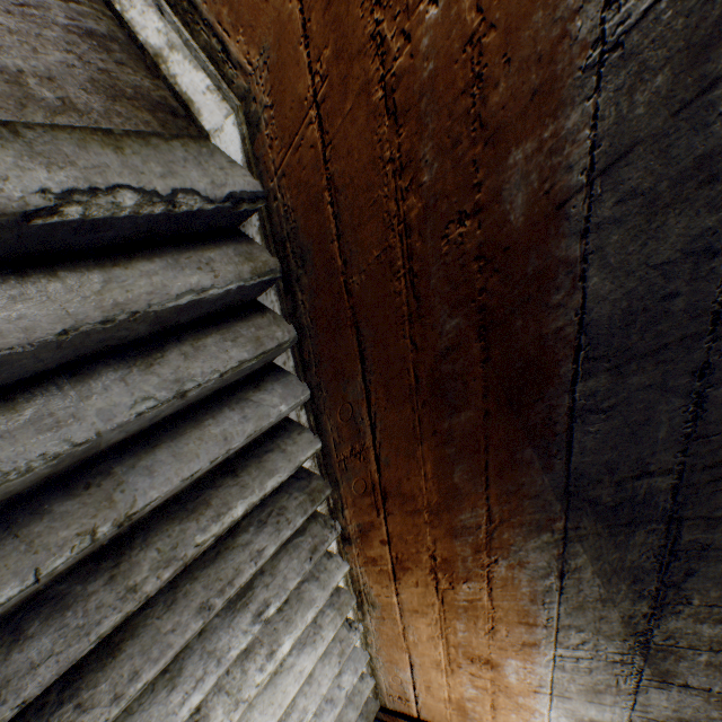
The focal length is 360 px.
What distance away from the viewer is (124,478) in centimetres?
120

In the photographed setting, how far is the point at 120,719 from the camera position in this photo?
131 cm

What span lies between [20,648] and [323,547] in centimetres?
128

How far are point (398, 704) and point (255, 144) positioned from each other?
365 centimetres

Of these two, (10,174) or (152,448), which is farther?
(152,448)

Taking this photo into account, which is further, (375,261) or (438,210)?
(375,261)

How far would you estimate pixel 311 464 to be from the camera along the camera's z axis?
1.99 m

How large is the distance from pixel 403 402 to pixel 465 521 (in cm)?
59

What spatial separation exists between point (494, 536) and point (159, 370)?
1.45 meters

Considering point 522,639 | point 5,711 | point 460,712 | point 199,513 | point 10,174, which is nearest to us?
point 10,174

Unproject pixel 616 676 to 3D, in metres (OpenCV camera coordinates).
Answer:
(1.00, 1.23, 1.41)

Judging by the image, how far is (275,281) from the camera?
161cm

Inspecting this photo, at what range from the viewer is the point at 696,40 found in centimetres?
70

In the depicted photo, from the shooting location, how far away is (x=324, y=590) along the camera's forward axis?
2104mm

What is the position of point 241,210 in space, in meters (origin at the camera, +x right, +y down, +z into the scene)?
(-0.47, -0.60, 1.43)

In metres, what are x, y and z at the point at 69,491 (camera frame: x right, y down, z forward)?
(-0.89, 0.40, 1.10)

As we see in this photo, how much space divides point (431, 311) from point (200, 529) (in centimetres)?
122

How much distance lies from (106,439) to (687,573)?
6.05 feet

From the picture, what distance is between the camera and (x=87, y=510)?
111 cm

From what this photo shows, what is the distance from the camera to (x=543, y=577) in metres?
1.43

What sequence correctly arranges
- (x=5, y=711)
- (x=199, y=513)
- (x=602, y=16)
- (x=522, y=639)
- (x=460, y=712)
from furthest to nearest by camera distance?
(x=460, y=712)
(x=522, y=639)
(x=199, y=513)
(x=5, y=711)
(x=602, y=16)

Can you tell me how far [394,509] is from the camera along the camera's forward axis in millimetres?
1798

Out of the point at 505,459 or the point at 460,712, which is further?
the point at 460,712
